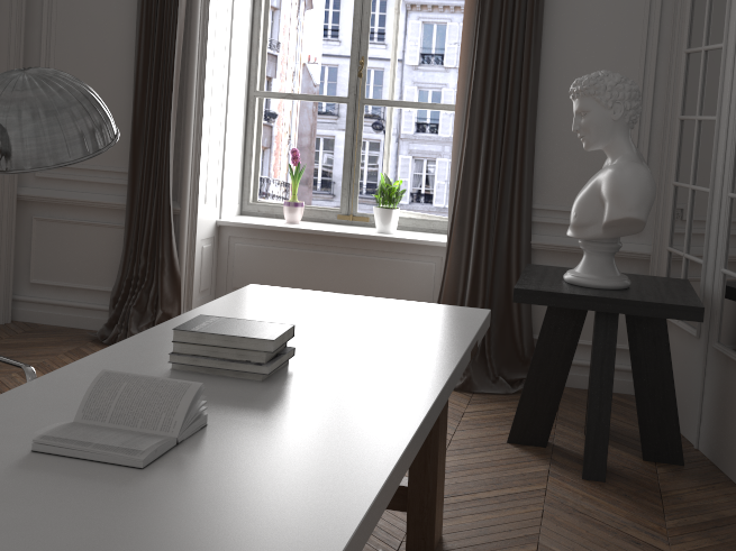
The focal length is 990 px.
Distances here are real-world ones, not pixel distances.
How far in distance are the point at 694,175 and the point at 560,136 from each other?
86cm

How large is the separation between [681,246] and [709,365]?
0.67m

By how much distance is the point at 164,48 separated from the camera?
5.65 meters

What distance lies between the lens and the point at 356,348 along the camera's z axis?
2.84m

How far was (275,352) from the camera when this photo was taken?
2.53 meters

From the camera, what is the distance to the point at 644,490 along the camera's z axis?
3.99 m

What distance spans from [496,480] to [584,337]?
5.40 ft

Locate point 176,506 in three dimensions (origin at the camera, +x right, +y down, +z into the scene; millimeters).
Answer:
(-312, 376, 1685)

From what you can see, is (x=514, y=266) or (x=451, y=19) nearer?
(x=514, y=266)

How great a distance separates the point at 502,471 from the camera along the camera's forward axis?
411cm

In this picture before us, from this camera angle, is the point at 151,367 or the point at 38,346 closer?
the point at 151,367

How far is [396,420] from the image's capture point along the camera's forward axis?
2211 millimetres

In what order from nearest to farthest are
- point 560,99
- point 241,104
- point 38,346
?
point 560,99 → point 38,346 → point 241,104

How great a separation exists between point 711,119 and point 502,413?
67.8 inches

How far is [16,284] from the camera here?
6187 mm

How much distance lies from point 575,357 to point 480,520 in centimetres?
204

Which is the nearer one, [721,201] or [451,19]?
[721,201]

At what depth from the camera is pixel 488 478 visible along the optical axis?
13.2ft

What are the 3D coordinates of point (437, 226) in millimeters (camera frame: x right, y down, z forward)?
(436, -310, 6200)

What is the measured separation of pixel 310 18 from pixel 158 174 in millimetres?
3773

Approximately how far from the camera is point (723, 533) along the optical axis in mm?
3620

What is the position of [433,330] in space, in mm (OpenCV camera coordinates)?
(205, 171, 3141)

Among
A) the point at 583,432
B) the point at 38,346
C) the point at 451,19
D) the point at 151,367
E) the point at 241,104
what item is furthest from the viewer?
the point at 451,19
